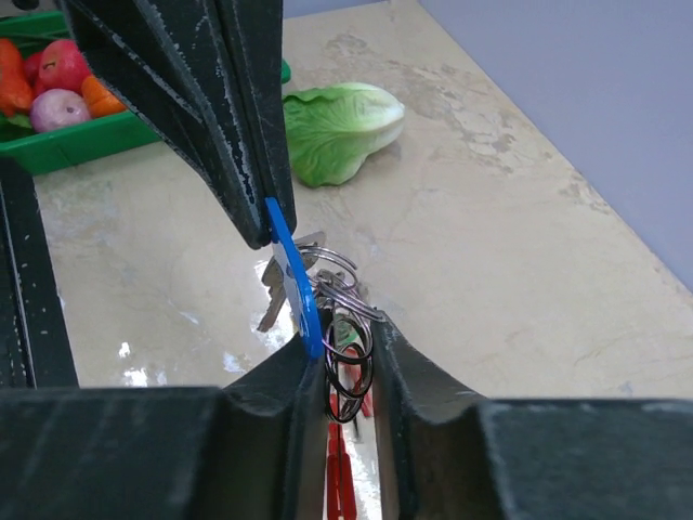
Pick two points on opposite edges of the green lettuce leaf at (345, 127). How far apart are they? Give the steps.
Physical span ≈ 11.7 cm
Endpoints: (341, 83), (351, 177)
Span in the image = √((351 - 341)² + (177 - 83)²) = 95 px
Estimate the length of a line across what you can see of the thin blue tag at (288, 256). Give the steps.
Physical span ≈ 4.4 cm
Endpoints: (270, 197), (319, 356)
Span in the image = √((319 - 270)² + (356 - 197)²) = 166 px
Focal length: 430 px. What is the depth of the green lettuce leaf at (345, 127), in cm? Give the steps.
Depth = focal length · physical span / span in the image = 430 · 11.7 / 95 = 53.0 cm
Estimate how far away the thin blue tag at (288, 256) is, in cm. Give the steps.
Depth = focal length · physical span / span in the image = 430 · 4.4 / 166 = 11.4 cm
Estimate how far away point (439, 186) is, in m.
0.595
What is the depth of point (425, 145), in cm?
63.2
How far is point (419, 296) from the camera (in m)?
0.507
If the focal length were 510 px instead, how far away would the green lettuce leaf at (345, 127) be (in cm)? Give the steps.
Depth = focal length · physical span / span in the image = 510 · 11.7 / 95 = 62.8 cm
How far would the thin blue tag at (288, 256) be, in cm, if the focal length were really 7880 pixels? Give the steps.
Depth = focal length · physical span / span in the image = 7880 · 4.4 / 166 = 208.9 cm
